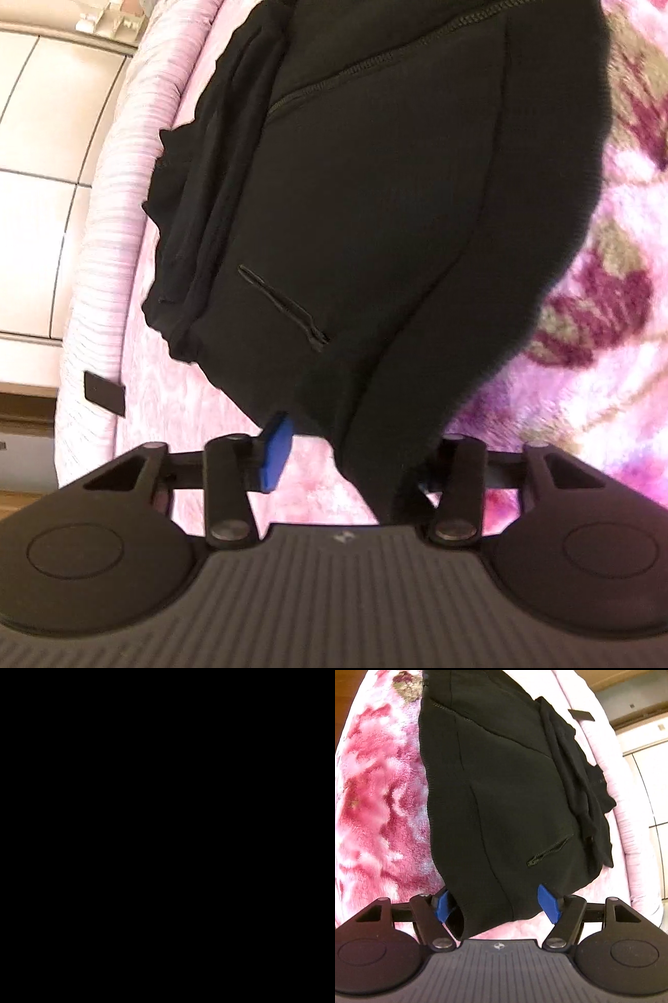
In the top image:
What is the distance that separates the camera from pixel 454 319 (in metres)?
0.15

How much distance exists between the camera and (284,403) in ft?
0.80

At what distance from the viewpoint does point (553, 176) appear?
12.4cm

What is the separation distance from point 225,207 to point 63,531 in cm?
34.7

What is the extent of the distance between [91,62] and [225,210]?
6.595 feet

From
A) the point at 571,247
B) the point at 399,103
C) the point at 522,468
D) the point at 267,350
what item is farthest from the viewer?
the point at 267,350

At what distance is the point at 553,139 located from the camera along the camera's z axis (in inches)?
4.76

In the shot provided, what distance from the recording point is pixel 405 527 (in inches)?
2.46

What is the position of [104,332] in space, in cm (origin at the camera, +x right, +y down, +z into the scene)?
(-48.5, -0.3, 70.5)

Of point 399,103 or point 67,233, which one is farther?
point 67,233

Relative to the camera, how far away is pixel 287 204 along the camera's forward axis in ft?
0.89

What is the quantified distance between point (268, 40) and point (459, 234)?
32.7 cm

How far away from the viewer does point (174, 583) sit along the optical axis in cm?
4.6

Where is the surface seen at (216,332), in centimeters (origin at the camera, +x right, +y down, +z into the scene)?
(-11.0, -0.2, 34.6)

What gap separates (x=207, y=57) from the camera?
63.9 centimetres

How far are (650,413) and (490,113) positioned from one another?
143 mm

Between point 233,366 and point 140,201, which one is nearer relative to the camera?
point 233,366

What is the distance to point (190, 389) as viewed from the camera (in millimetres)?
403

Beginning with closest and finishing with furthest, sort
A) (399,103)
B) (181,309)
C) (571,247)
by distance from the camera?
(571,247), (399,103), (181,309)

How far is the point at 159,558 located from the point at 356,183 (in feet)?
0.69

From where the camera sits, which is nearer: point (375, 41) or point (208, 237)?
point (375, 41)

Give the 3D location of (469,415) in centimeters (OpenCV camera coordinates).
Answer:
(5.7, 3.5, 15.3)

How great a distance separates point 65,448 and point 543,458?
3.407 feet
